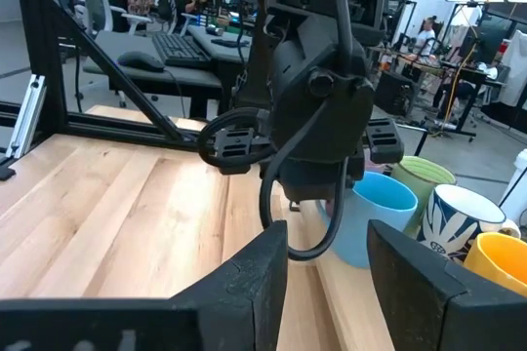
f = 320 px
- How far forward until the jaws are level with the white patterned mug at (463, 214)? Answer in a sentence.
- The remaining forward travel before the fingers are even with the white patterned mug at (463, 214) is 225 millimetres.
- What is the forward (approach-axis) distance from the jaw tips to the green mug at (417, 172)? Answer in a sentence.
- The along-axis distance from the fingertips to the green mug at (417, 172) works out to 338 millimetres.
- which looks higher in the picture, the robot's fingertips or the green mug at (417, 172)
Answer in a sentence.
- The green mug at (417, 172) is higher in the picture.
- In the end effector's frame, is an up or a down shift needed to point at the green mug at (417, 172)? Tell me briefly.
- Go down.
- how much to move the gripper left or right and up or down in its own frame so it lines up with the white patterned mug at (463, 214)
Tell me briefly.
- You'd move 172 millimetres right and 109 millimetres down.
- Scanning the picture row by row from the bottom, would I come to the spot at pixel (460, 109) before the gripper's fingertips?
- No.
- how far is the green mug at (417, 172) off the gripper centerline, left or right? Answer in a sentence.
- The side offset from the fingertips to the green mug at (417, 172) works out to 157 millimetres right.
